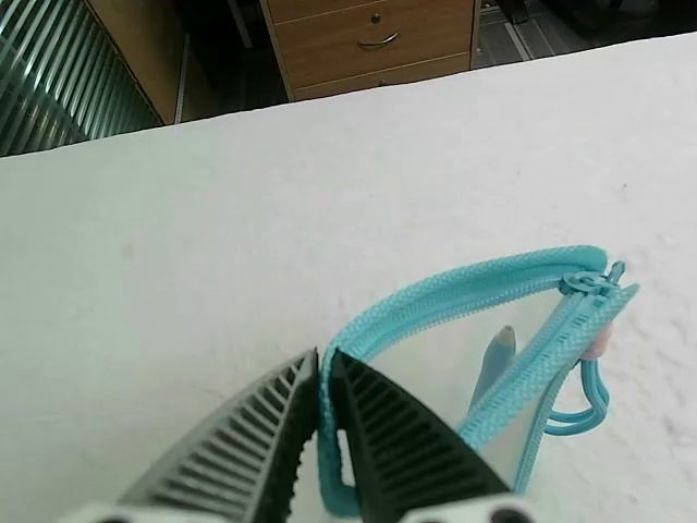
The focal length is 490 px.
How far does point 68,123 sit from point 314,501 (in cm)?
85.5

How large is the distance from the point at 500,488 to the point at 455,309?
2.82 inches

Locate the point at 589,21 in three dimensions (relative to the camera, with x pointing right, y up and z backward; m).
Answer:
(0.753, 0.757, -1.549)

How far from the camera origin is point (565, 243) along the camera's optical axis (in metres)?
0.355

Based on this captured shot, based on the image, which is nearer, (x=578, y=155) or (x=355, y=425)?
(x=355, y=425)

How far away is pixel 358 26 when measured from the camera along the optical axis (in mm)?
1193

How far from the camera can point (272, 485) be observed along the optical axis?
8.8 cm

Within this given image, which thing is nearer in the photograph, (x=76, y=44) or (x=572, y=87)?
(x=572, y=87)

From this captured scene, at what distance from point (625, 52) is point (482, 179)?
19.2 cm

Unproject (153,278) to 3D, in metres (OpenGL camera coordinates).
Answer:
(-0.152, -0.013, -0.381)

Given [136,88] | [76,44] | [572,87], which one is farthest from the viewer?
[136,88]

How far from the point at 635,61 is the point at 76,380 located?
1.708 feet

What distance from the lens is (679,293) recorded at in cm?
32.6

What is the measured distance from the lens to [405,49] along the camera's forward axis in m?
1.247

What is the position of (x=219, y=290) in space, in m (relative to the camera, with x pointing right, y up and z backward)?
(-0.098, -0.021, -0.369)

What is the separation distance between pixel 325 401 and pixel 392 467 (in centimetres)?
3.7

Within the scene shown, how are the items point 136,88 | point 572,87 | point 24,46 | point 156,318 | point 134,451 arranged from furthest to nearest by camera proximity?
point 136,88
point 24,46
point 572,87
point 156,318
point 134,451

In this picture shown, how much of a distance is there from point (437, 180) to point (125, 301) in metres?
0.259

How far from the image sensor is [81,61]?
0.928 m

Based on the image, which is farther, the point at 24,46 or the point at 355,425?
the point at 24,46

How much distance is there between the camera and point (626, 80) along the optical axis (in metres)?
0.425

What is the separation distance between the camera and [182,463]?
90 mm

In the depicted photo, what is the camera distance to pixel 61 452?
0.320m
